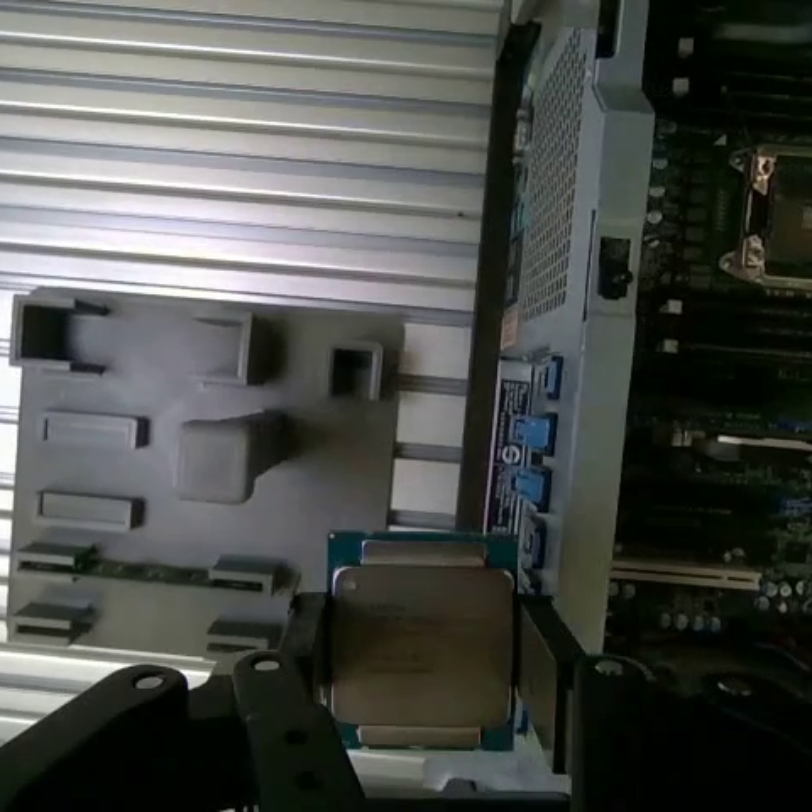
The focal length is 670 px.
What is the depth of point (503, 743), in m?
0.159
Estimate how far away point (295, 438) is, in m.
0.385
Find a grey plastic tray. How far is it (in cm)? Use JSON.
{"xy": [200, 491], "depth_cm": 24.7}
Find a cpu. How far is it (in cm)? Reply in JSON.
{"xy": [418, 652], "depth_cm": 15.7}
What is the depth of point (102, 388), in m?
0.385
